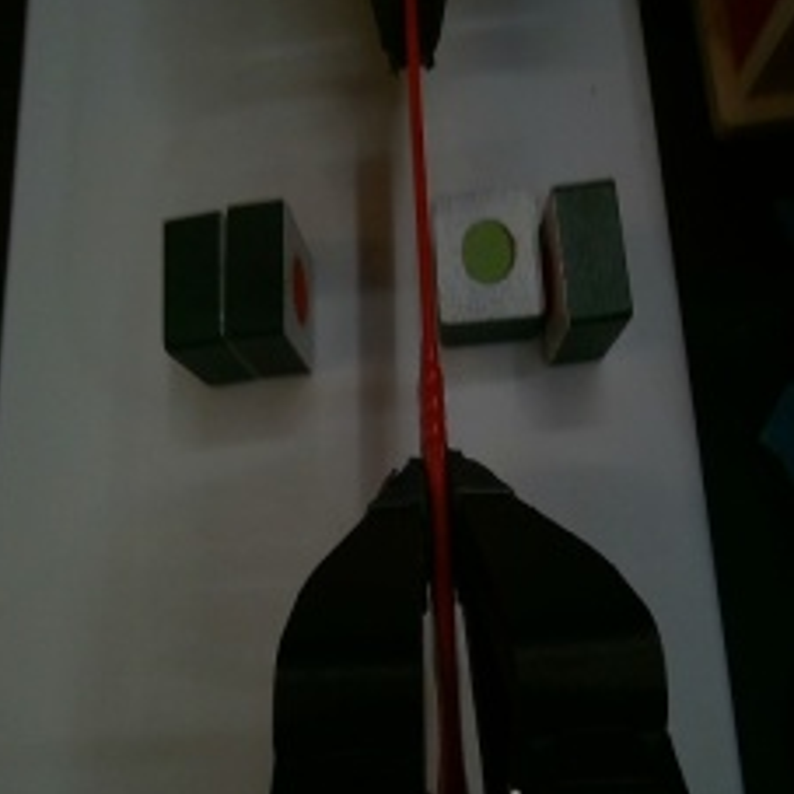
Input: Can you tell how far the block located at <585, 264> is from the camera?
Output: 19.4cm
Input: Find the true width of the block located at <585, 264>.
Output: 2.9cm
